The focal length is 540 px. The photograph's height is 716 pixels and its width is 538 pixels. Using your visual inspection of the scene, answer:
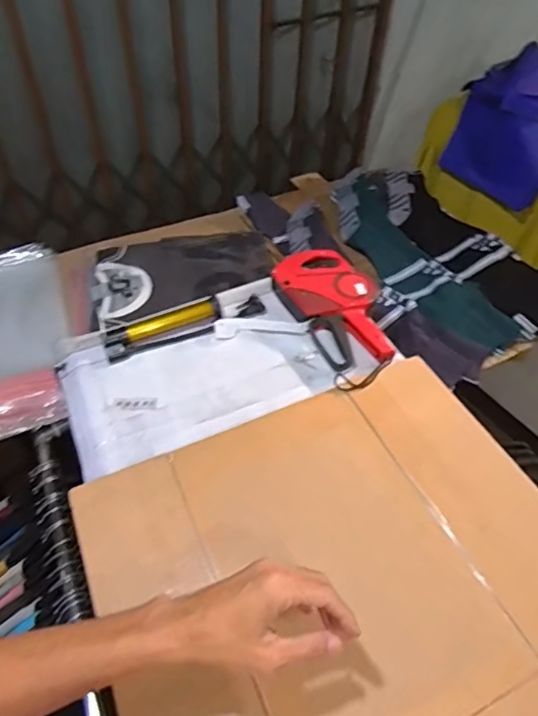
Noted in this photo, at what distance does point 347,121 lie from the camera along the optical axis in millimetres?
2106

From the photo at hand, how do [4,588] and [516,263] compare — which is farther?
[516,263]

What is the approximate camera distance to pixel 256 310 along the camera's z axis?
2.801 ft

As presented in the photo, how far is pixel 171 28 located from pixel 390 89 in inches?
31.52

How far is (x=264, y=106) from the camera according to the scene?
6.286 ft

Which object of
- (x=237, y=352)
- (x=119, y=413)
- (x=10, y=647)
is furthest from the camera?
(x=237, y=352)

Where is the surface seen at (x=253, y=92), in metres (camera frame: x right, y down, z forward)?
(-0.055, -0.962, 1.869)

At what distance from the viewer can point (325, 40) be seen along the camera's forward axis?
181.7 centimetres

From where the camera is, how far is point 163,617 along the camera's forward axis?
0.471 m

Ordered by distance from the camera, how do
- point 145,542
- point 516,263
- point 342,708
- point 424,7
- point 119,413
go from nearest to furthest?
point 342,708
point 145,542
point 119,413
point 516,263
point 424,7

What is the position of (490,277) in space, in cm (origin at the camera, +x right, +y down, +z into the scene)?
(41.2, -15.5, 105.4)

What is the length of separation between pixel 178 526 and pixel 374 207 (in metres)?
0.854

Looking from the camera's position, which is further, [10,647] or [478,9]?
[478,9]

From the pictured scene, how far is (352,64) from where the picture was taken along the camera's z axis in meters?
1.941

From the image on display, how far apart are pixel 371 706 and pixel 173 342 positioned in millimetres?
495

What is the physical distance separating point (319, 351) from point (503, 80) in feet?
2.762

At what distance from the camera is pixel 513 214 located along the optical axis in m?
1.384

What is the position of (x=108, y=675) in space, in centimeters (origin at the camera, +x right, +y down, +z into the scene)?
(-13.0, 25.1, 44.6)

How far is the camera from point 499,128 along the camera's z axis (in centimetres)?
127.0

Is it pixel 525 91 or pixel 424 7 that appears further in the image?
pixel 424 7

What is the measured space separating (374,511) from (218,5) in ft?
5.447

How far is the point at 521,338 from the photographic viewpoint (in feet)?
3.227

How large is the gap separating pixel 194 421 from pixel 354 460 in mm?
214
